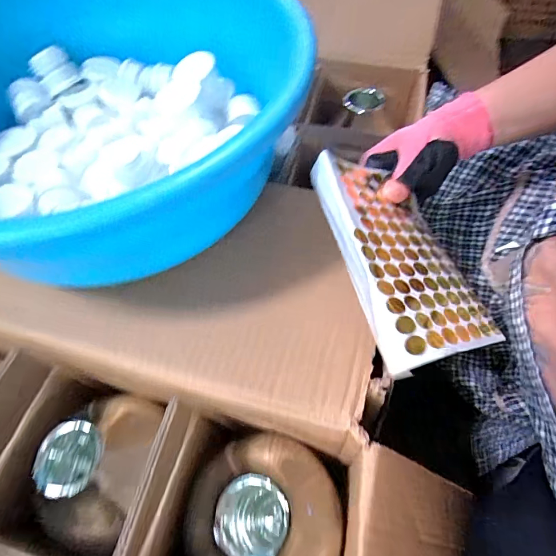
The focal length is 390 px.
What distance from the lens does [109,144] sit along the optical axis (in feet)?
1.298

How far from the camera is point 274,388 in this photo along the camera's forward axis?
29.7 cm

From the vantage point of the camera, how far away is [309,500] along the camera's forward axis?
0.320m

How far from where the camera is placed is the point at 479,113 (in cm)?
32.9

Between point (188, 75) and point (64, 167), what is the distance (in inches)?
6.03

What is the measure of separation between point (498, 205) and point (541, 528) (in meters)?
0.498

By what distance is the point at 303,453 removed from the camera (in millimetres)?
343

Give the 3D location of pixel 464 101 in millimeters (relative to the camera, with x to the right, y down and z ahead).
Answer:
(165, -156, 343)

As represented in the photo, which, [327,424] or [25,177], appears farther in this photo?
[25,177]

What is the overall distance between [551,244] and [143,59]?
1.526ft

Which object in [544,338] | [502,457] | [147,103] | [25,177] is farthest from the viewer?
[502,457]

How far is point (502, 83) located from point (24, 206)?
44.1 centimetres

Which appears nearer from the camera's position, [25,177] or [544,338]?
[544,338]

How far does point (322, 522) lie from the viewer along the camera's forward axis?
1.022 ft

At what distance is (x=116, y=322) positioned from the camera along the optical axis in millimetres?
322

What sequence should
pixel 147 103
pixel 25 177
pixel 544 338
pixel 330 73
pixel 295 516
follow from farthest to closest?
pixel 330 73
pixel 147 103
pixel 25 177
pixel 295 516
pixel 544 338

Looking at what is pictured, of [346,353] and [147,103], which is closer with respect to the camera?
[346,353]

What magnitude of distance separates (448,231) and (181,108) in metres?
0.342

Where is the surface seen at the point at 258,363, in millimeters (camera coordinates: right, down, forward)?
(-15, 68, 306)

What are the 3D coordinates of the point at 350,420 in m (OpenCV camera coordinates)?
(0.052, 0.103, 0.280)

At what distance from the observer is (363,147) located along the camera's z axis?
0.471m

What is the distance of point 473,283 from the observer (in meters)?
0.471

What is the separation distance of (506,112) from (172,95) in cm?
31.9
